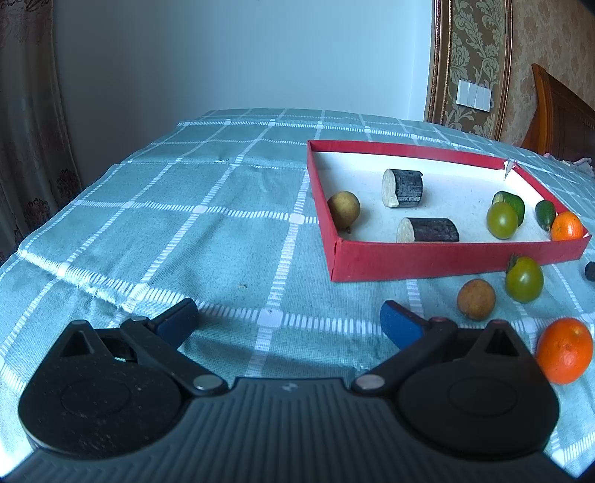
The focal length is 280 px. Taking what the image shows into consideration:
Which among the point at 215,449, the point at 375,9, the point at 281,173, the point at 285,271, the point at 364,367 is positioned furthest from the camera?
the point at 375,9

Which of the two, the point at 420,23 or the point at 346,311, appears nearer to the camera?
the point at 346,311

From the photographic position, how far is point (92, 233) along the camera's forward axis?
20.8 centimetres

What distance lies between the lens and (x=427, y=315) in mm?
147

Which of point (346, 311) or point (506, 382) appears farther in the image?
point (346, 311)

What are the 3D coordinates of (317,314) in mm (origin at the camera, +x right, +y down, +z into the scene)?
(16, 44, 151)

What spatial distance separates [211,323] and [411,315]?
103 mm

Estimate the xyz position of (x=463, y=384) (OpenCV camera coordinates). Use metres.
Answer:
(0.043, 0.037, 0.051)

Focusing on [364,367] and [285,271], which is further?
[285,271]

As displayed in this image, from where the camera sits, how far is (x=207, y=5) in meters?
0.552

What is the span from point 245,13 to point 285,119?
41.5 cm

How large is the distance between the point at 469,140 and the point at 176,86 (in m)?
0.786

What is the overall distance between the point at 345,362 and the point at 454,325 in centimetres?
6.0

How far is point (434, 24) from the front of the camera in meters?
0.560

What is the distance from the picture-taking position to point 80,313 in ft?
0.453

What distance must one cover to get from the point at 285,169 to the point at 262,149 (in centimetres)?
7.6

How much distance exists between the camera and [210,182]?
0.922 feet

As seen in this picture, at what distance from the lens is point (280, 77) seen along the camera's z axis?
71.1 centimetres

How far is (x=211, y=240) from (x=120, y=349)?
0.417 ft

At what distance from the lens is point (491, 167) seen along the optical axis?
0.306 m

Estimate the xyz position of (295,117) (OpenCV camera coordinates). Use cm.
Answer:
(1.3, -24.3, 53.4)

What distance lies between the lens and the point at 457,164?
304 millimetres

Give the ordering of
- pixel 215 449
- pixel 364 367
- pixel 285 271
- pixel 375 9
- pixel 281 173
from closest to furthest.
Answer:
pixel 215 449, pixel 364 367, pixel 285 271, pixel 281 173, pixel 375 9
